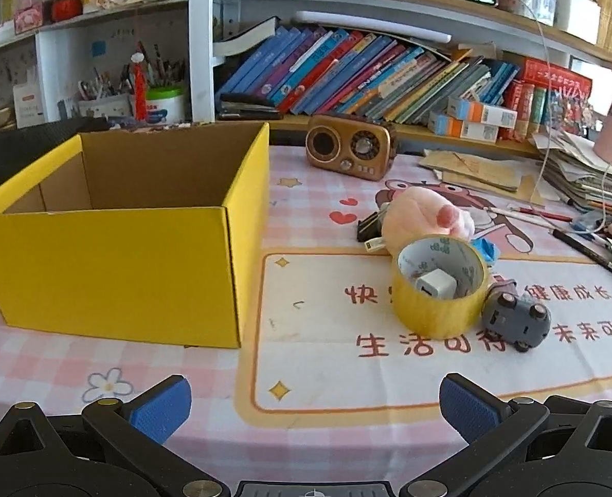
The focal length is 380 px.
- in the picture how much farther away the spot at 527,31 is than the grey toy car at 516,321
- 31.8 centimeters
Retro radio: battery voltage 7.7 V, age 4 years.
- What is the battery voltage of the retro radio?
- The retro radio's battery voltage is 7.7 V.
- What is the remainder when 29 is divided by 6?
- The remainder is 5.
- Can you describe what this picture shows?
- A gripper faces a desk with an open yellow box, a roll of tape, a pink plush toy, a small grey toy and a retro radio, with shelves of books behind.
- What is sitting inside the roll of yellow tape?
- A small white object is sitting inside the roll of tape.
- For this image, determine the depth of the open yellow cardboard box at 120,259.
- 23.3 centimeters
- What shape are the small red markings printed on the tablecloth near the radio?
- Hearts
